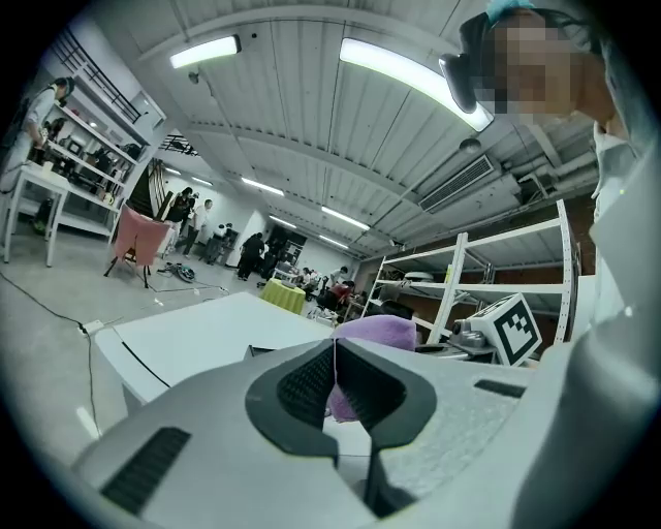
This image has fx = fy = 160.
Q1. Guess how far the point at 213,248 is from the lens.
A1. Approx. 4.11 m.

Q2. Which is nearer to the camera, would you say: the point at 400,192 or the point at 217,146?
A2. The point at 400,192.

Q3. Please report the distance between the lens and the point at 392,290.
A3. Approx. 3.52 m.

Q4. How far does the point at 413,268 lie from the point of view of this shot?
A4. Approx. 2.72 m.

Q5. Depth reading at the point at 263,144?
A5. Approx. 2.22 m.

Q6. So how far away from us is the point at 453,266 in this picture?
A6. Approx. 1.34 m.

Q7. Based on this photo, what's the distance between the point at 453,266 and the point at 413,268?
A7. Approx. 1.42 m.

